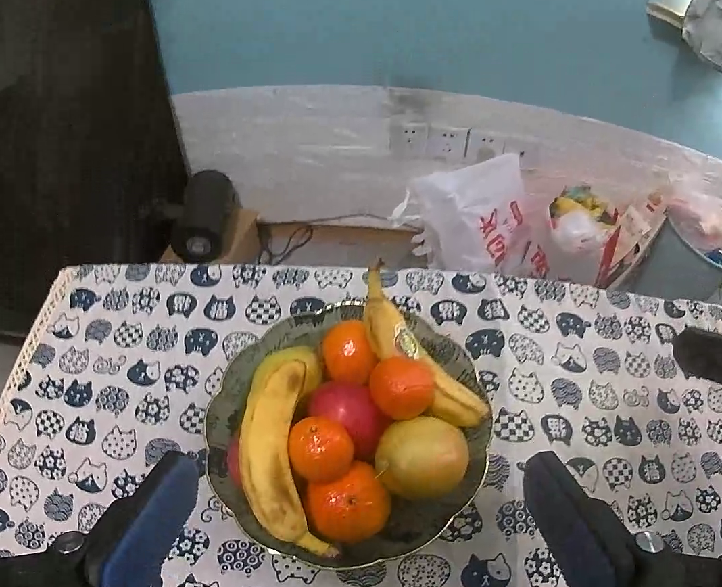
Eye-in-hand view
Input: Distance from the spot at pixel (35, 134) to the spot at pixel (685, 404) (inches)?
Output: About 37.4 in
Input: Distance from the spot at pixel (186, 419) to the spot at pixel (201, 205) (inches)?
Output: About 23.8 in
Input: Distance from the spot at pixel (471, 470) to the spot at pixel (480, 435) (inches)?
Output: About 1.2 in
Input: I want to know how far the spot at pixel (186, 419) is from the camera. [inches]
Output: About 14.9 in
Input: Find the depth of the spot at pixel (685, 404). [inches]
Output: About 14.9 in
